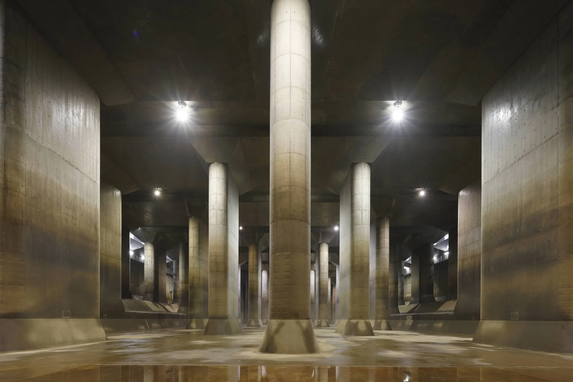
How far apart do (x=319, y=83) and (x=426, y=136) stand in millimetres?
7890

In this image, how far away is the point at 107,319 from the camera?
27.0m

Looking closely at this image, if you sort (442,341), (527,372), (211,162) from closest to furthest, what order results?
(527,372), (442,341), (211,162)

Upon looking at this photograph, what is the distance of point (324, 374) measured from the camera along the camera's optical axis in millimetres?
6844

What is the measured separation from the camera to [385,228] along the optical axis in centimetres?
3572

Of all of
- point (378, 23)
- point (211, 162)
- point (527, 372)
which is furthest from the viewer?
point (211, 162)

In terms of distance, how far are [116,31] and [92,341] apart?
1072 centimetres

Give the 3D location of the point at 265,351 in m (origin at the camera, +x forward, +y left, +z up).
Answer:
(10.48, 0.51, -3.96)

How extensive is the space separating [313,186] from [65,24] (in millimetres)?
18761

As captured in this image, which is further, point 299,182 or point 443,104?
point 443,104

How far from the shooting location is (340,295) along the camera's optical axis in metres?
27.0

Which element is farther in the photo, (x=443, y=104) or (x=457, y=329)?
(x=457, y=329)

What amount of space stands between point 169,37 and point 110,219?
17.5 meters

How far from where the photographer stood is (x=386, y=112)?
1986cm

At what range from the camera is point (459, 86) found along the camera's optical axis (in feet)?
55.9

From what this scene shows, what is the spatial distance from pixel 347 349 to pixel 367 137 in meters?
13.0

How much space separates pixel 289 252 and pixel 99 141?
11093mm

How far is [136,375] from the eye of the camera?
6.73m

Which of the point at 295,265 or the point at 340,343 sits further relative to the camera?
the point at 340,343

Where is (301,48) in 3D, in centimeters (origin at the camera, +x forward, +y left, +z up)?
(1168, -41, 391)

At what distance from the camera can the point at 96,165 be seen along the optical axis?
17062 millimetres

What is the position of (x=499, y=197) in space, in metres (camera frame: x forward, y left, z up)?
(15.49, -7.74, -0.22)

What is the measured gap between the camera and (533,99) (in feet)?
44.3
